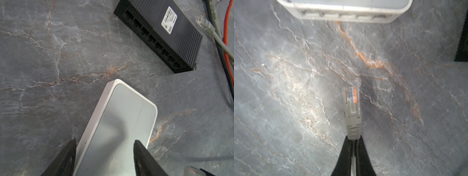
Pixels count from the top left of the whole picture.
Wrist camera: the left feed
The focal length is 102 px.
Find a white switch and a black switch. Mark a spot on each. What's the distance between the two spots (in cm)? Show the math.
White switch: pixel (120, 117), depth ≈ 10.8 cm
Black switch: pixel (159, 34), depth ≈ 13.4 cm
Difference in the image plane ≈ 11.0 cm
Depth difference = 13.4 − 10.8 = 2.6 cm
Distance = √(difference in the image plane² + depth difference²) = √(11.0² + 2.6²) = 11.3 cm
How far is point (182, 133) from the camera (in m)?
0.173
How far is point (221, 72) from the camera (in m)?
0.239
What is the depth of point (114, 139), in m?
0.103
